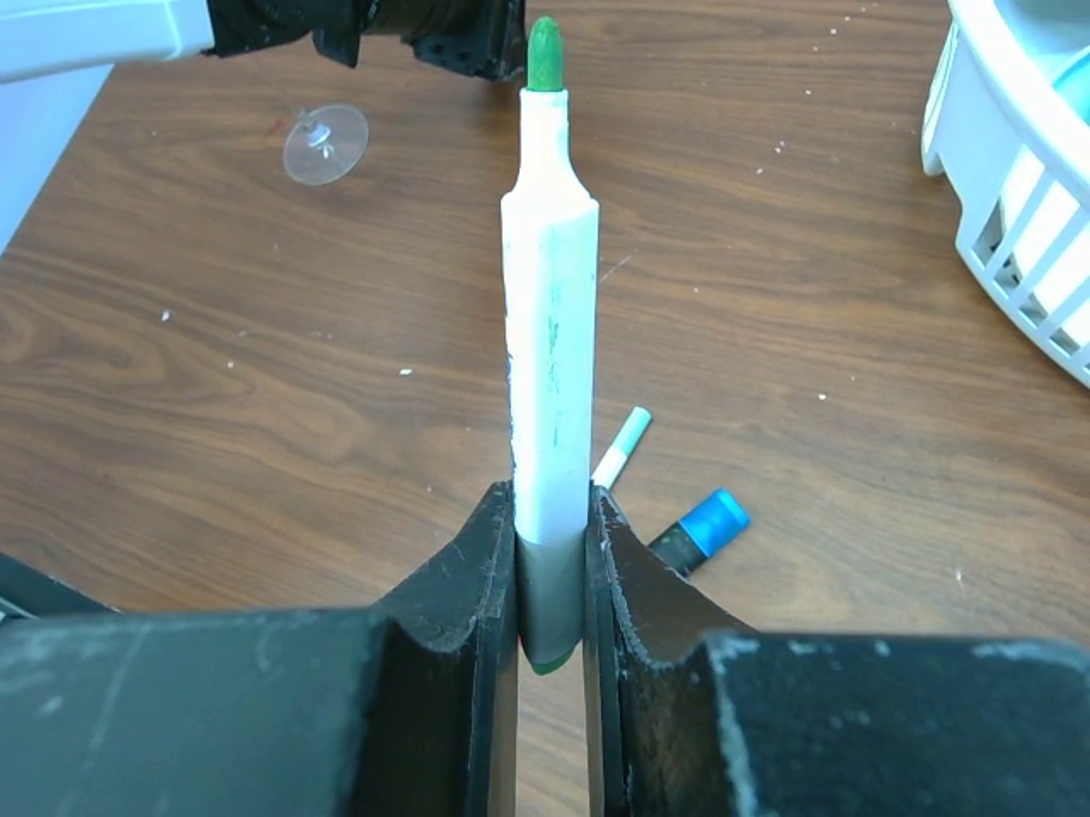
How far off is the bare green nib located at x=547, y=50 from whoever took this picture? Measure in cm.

7.8

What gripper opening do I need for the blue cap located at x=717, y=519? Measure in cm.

3.3

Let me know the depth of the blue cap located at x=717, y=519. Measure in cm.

37.6

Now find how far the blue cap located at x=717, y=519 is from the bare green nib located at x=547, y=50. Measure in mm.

328

